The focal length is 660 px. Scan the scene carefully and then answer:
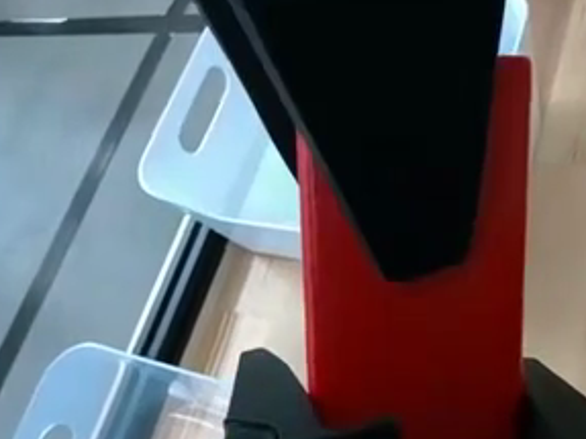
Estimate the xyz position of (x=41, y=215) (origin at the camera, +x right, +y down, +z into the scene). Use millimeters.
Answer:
(-695, -4, 2067)

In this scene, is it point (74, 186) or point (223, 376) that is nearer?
point (223, 376)

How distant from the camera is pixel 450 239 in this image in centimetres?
8.1

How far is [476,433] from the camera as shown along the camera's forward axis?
84 millimetres

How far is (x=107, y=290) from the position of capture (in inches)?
69.77

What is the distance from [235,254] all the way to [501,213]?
1.165 ft

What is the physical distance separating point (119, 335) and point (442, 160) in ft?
5.488

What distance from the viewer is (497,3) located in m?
0.064

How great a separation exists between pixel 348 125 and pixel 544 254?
0.287m

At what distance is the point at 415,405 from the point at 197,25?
2181mm

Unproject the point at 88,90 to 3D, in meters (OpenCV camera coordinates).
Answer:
(-0.617, -0.394, 2.278)

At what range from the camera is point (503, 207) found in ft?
0.271

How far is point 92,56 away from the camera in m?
2.365

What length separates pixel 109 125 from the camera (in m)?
2.126

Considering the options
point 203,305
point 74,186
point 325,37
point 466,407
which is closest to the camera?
point 325,37

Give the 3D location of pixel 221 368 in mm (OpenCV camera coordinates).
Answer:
(-40, 87, 395)

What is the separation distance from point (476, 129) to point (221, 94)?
37.8 centimetres

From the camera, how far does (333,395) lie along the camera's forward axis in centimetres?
8.6

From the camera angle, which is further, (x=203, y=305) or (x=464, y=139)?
(x=203, y=305)

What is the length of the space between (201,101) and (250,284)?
0.371 ft

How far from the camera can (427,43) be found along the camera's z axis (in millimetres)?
65

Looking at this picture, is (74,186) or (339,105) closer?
(339,105)

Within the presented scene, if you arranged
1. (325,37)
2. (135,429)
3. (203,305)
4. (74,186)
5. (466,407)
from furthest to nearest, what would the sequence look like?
(74,186) > (203,305) > (135,429) > (466,407) > (325,37)
